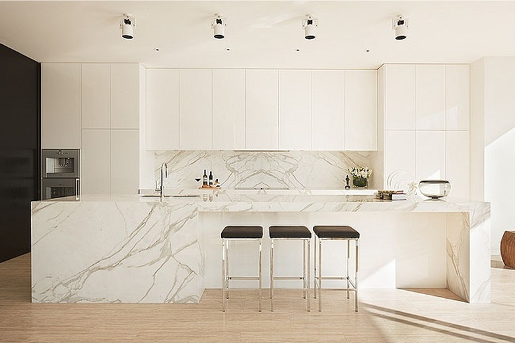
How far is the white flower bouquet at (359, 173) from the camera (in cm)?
677.0
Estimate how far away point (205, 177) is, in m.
6.74
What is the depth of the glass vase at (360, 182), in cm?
675.4
